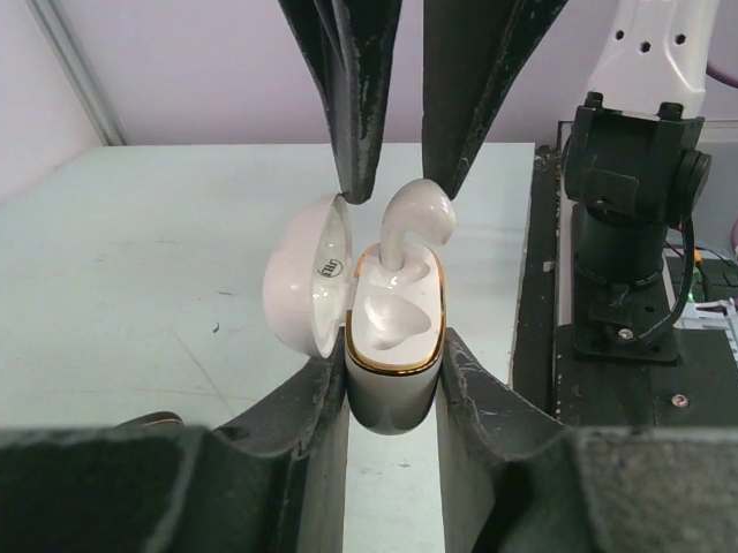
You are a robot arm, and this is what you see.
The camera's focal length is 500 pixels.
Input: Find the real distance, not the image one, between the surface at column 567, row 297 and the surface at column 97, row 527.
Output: ~40.3 centimeters
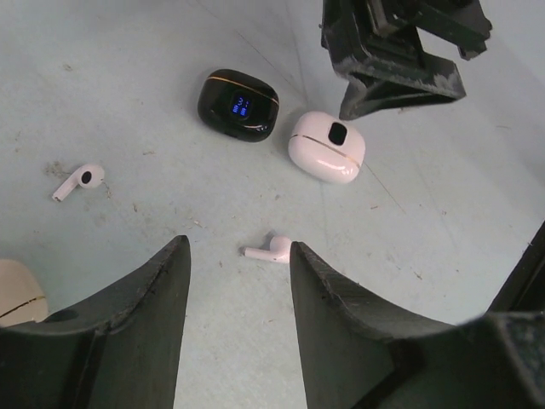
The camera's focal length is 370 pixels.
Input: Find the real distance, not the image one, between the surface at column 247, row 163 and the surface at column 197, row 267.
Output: ~7.9 centimeters
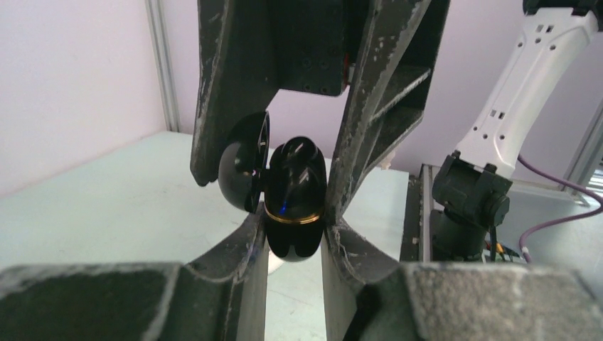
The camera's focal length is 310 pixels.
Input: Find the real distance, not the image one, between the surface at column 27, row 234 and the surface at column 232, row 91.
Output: ~54.2 centimeters
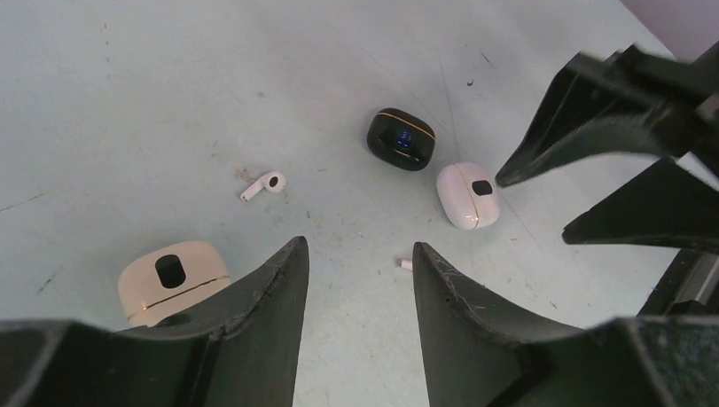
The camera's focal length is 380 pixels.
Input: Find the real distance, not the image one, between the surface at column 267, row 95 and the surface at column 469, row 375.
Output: ~27.1 centimeters
